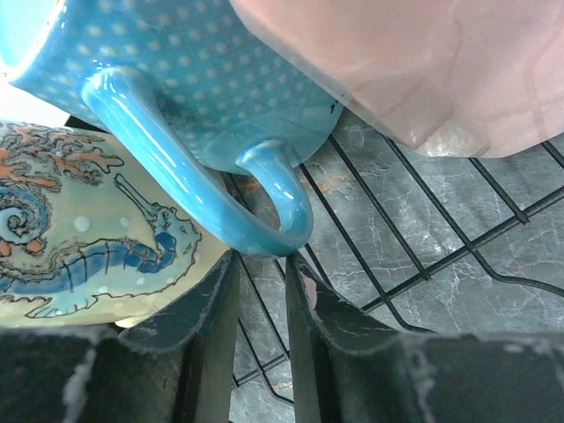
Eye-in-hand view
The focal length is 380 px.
Prompt: Is a right pan the correct fix for the light blue cup located at (154, 66) being off-centre?
Response: no

Prompt: Project the centers of the light blue cup located at (154, 66) and the coral-patterned cup located at (40, 237) onto the image's horizontal axis. Which end of the resulting interval, right or left, comes from the coral-patterned cup located at (40, 237)?
Response: left

Prompt: In the camera view, which side of the coral-patterned cup located at (40, 237), right or left, faces away from the gripper?
Response: left

